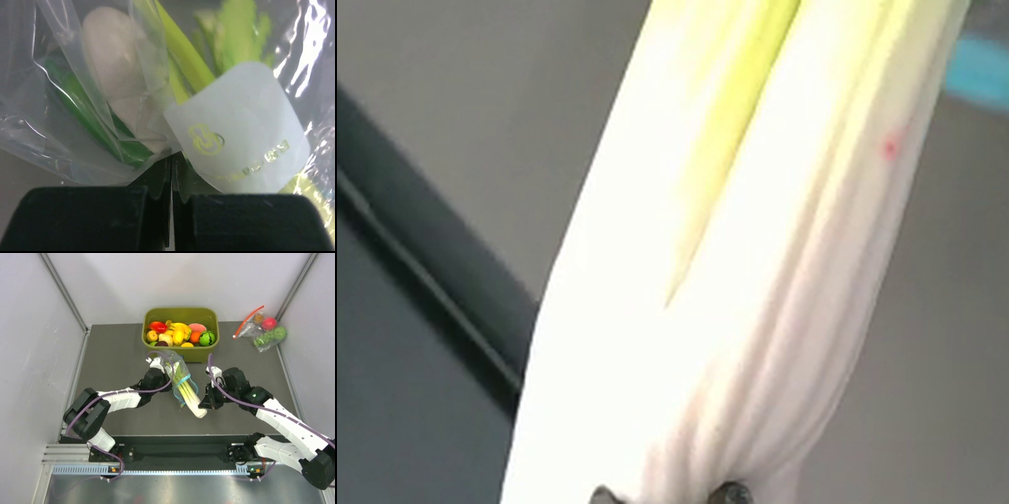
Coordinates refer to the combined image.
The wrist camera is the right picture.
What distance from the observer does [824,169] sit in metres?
0.135

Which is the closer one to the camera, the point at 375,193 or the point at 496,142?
the point at 496,142

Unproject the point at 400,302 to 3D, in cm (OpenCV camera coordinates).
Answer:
(-10.4, 2.0, 38.0)

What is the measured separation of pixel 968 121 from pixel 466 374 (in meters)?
0.199

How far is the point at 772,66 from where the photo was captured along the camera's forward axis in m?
0.143

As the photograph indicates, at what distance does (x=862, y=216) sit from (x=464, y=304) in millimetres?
263

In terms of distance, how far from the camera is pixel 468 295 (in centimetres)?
37.5

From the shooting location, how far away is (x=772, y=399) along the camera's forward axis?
133 millimetres

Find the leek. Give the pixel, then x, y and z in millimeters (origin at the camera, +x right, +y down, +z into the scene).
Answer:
[754, 236], at (11, -2, 134)

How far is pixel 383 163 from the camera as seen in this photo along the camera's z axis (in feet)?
1.296

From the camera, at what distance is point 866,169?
0.137m

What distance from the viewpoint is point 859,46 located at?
138mm

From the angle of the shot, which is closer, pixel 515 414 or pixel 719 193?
pixel 719 193

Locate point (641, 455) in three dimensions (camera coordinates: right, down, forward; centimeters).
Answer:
(-0.4, 2.7, 13.0)

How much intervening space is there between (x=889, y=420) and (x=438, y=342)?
0.577ft

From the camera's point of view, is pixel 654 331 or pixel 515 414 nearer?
pixel 654 331

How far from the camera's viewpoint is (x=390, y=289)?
383 mm

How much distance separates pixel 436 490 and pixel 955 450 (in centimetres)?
19.9
